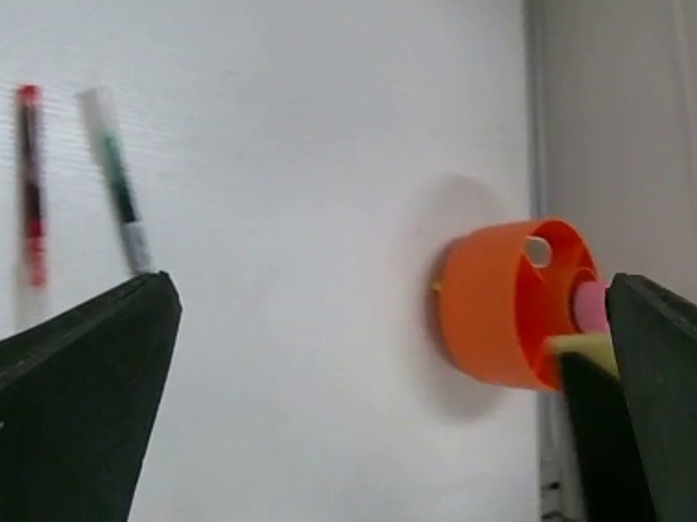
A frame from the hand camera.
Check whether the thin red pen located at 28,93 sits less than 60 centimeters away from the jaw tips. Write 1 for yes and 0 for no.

1

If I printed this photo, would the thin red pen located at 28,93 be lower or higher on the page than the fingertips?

higher

